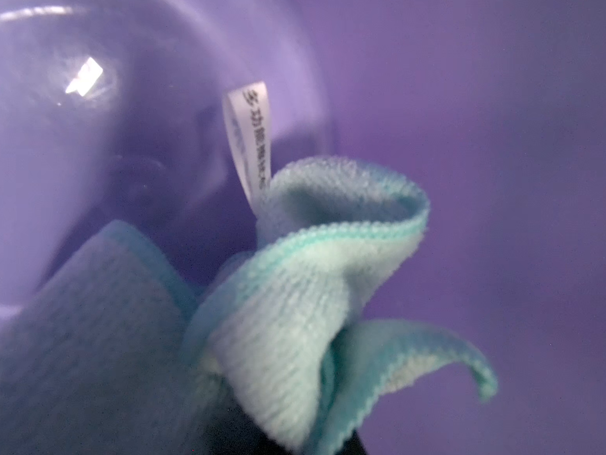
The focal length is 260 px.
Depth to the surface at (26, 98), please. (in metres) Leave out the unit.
0.077
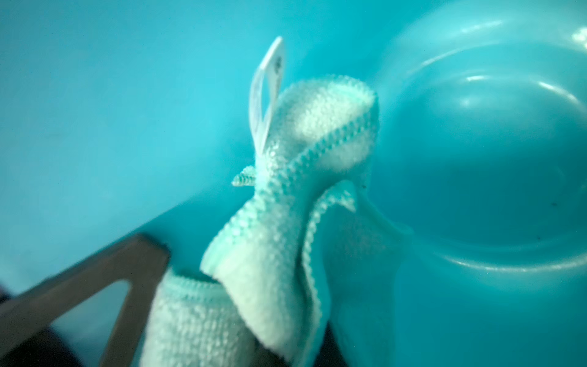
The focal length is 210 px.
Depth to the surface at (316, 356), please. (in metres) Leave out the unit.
0.059
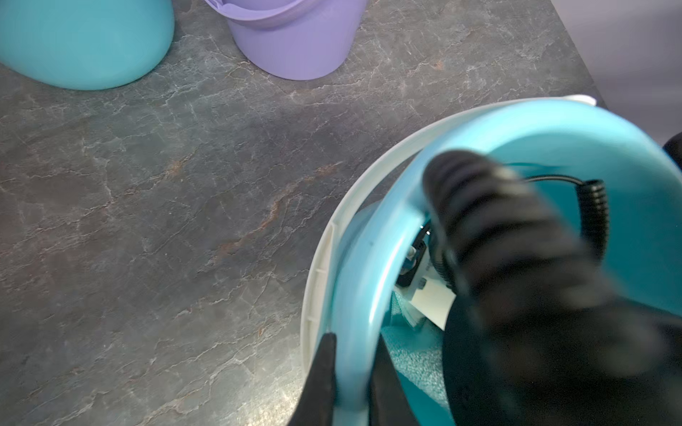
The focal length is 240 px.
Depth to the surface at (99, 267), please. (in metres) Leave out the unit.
0.235
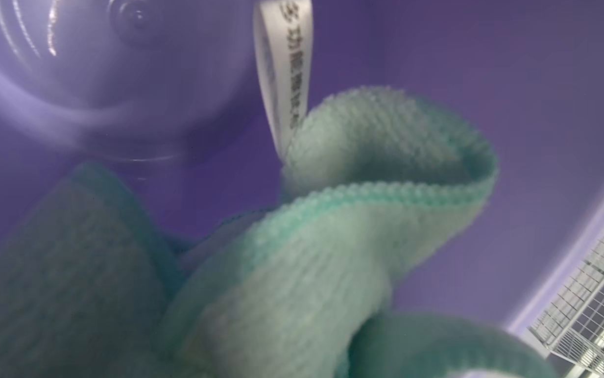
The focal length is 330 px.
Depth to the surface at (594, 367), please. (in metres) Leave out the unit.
0.508
